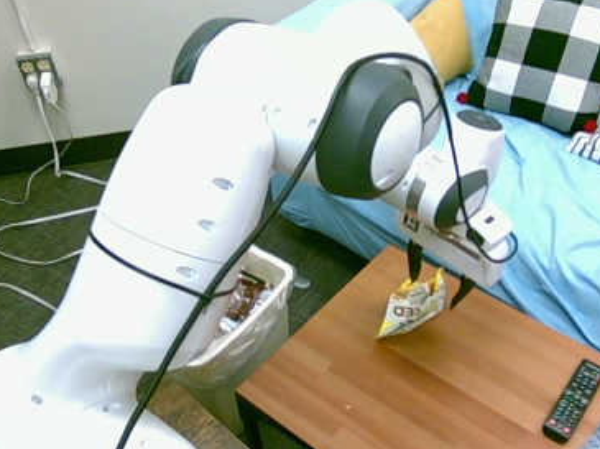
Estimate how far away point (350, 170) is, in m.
0.459
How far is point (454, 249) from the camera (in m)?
1.004
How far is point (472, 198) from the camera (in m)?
0.847
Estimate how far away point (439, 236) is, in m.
1.015
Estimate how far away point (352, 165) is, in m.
0.456
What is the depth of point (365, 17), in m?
0.539
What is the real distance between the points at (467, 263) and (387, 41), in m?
0.521
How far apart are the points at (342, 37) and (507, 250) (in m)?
0.525
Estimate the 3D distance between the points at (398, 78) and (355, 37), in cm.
9.6
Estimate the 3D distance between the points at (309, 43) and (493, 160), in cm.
46.5
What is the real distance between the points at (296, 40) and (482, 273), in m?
0.587
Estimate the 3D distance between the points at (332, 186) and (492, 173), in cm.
47.9
